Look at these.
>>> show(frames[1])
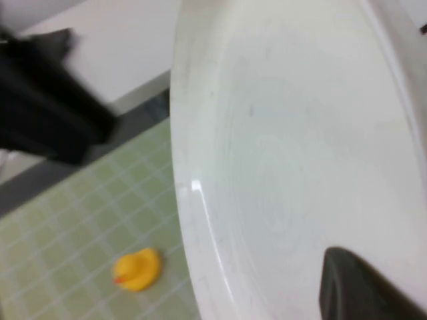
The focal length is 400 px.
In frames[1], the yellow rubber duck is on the left.
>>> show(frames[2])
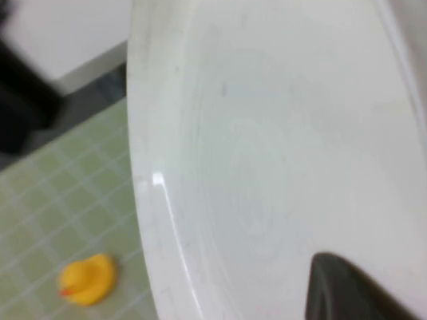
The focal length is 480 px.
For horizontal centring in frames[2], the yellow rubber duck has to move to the right.
